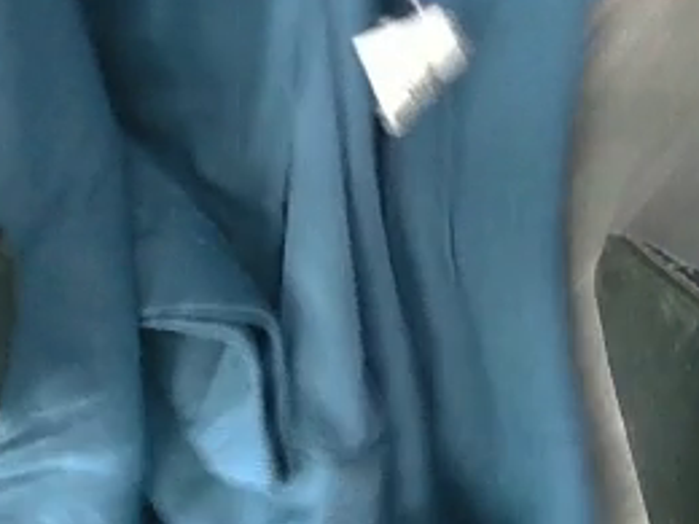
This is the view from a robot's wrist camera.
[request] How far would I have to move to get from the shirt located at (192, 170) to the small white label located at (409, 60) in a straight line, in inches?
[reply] around 1.5 in
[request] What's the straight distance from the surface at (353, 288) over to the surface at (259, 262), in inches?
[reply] around 0.6 in
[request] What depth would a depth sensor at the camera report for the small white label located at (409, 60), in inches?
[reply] around 5.8 in
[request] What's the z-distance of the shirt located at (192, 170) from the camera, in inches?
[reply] around 6.4 in
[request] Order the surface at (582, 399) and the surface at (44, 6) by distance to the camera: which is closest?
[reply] the surface at (44, 6)
